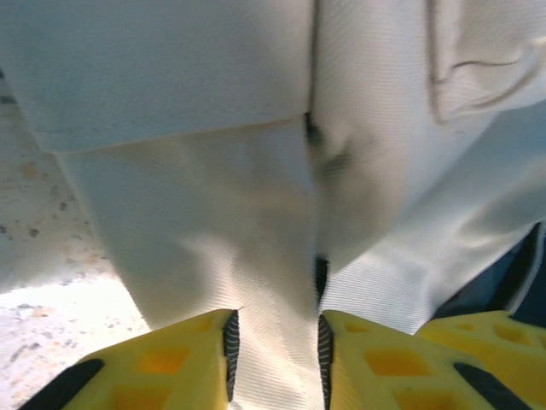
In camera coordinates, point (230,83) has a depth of 7.4 cm.
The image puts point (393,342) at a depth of 7.0 cm.
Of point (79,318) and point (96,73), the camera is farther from point (79,318).
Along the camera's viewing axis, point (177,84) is 7.2 cm out.
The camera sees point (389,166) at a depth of 9.1 cm.
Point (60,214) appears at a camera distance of 9.1 cm.
